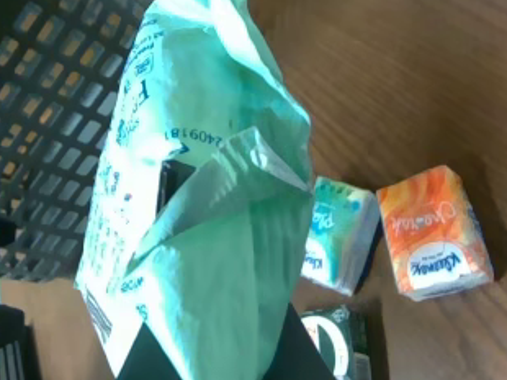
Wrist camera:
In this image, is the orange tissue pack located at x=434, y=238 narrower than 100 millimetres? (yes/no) Yes
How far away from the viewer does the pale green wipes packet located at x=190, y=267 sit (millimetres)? 70 millimetres
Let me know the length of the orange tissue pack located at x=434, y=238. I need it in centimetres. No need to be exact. 8 centimetres
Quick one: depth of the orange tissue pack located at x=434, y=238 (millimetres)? 326 millimetres
